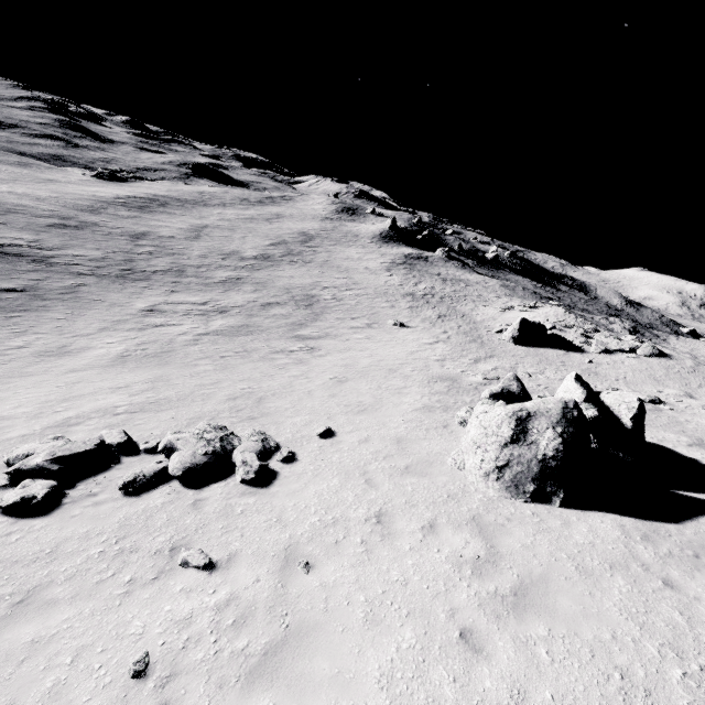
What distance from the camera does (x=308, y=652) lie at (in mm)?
5031

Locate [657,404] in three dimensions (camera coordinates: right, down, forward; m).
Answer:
(15.63, 2.69, 18.09)

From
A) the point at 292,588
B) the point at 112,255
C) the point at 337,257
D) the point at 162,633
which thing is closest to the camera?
the point at 162,633

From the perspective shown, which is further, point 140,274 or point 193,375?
point 140,274

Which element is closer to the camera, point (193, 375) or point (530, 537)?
point (530, 537)

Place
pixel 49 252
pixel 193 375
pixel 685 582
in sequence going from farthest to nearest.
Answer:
pixel 49 252, pixel 193 375, pixel 685 582

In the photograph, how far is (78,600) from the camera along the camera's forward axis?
18.7 ft

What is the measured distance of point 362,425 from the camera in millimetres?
12719

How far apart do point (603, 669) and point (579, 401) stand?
751 centimetres

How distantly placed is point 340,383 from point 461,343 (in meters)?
15.4

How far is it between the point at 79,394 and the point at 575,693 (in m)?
16.6

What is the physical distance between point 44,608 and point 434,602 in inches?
245

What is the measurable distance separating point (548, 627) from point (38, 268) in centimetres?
3752

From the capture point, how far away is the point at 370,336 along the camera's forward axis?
1112 inches

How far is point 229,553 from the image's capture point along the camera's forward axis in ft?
22.2

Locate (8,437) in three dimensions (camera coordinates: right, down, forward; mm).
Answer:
(-10277, 2549, 10523)

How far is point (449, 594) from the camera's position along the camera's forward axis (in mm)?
6051

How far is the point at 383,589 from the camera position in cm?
609

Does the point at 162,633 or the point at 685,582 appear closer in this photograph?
the point at 162,633

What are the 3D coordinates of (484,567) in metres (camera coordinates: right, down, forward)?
(2.48, 4.06, 6.64)

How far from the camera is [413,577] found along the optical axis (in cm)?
636

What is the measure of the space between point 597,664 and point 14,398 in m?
18.2

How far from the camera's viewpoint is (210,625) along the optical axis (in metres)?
5.38
